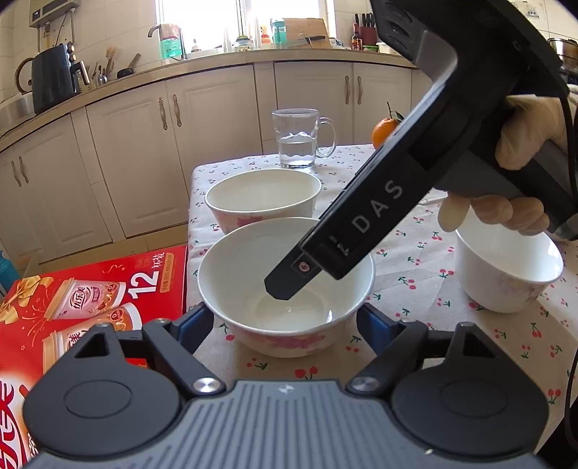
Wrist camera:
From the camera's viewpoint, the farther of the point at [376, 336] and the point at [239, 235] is the point at [239, 235].
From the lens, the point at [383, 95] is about 115.3 centimeters away.
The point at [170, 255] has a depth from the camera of 30.5 centimeters.
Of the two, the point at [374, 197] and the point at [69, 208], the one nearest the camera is the point at [374, 197].
